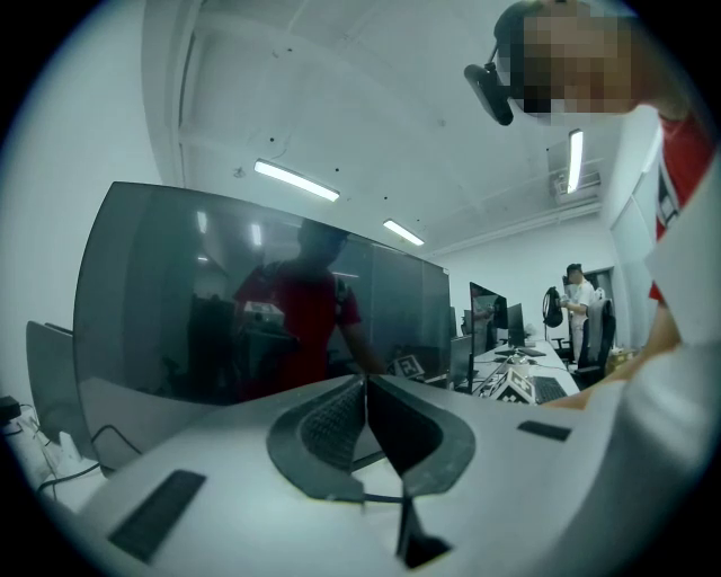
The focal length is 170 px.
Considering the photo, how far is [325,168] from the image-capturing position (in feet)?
7.907

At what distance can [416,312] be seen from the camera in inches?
14.62

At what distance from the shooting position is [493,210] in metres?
2.990

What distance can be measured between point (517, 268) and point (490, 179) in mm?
1884

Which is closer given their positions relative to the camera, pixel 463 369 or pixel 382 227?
pixel 463 369

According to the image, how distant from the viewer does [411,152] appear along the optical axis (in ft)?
6.947

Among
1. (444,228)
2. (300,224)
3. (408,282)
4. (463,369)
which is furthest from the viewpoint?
(444,228)

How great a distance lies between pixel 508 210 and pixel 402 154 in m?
2.702

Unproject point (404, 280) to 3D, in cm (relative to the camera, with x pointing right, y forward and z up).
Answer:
(9.0, 35.1, 1.8)

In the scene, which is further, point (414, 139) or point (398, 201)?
point (398, 201)

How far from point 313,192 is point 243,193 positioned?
1.622 meters

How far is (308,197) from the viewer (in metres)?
2.934

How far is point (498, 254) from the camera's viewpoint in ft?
10.286

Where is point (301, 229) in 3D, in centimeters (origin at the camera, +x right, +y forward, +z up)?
(-8.8, 23.1, 8.6)

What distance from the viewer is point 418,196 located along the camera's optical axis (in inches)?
118.09

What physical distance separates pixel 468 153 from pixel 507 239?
7.033ft

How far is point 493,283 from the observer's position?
10.377 ft

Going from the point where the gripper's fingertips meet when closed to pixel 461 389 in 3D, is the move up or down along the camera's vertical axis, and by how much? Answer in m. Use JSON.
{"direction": "down", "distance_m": 0.473}

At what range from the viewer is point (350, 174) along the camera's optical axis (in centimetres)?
254.5

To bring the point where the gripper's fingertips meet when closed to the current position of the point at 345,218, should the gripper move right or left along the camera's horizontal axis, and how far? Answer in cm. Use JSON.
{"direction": "left", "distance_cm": 37.2}

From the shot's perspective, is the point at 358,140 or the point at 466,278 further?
the point at 466,278

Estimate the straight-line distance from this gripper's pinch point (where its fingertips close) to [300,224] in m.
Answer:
0.211

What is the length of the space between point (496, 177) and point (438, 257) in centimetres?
230.3

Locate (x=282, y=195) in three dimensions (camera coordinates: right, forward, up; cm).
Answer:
(-149.9, 279.5, 175.4)

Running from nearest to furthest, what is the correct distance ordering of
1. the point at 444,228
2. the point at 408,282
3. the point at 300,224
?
the point at 300,224 < the point at 408,282 < the point at 444,228

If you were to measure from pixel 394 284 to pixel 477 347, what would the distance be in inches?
17.06

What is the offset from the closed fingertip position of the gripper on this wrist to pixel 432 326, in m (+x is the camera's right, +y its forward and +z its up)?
(0.164, 0.285, -0.039)
